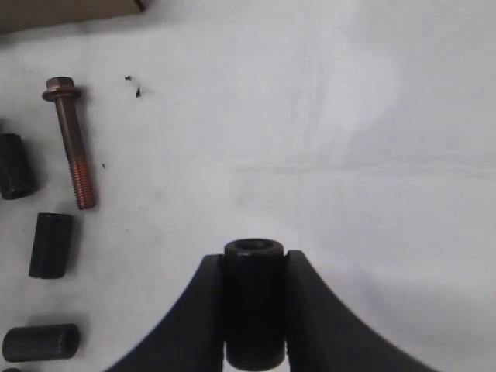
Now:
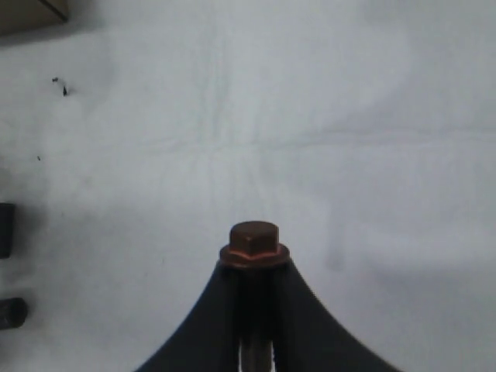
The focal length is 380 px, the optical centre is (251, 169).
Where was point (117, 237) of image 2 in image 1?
[188, 262]
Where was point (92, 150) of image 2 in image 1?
[165, 161]
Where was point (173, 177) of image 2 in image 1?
[256, 197]
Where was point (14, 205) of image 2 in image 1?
[73, 218]
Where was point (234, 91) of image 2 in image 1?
[333, 105]
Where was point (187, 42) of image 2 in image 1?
[280, 45]
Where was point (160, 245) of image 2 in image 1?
hidden
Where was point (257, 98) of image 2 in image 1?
[360, 113]
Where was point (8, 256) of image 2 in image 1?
[62, 275]
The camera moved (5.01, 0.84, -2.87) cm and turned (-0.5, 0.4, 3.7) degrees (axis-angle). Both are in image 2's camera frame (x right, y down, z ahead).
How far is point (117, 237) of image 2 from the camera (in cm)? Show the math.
Match in image 1: (188, 262)
Lens distortion: small
Without the rotation = (188, 262) rotated by (0.5, -0.4, -3.7) degrees = (191, 263)
Shift in x = 191 − 117 = 74 px
Pixels from centre = 191 − 251 = -60 px
Depth = (focal length × move right − pixels from centre × move ahead) / shift = (380 × 5.01 − (-60) × (-2.87)) / 74 = (1903.8 − 172.2) / 74 = 1731.6 / 74 = 23.4 cm
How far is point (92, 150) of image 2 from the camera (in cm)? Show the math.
Match in image 1: (165, 161)
Lens distortion: small
Without the rotation = (165, 161) rotated by (0.5, -0.4, -3.7) degrees = (162, 163)
Shift in x = 162 − 92 = 70 px
Pixels from centre = 162 − 251 = -89 px
Depth = (focal length × move right − pixels from centre × move ahead) / shift = (380 × 5.01 − (-89) × (-2.87)) / 70 = (1903.8 − 255.43) / 70 = 1648.37 / 70 = 23.5 cm
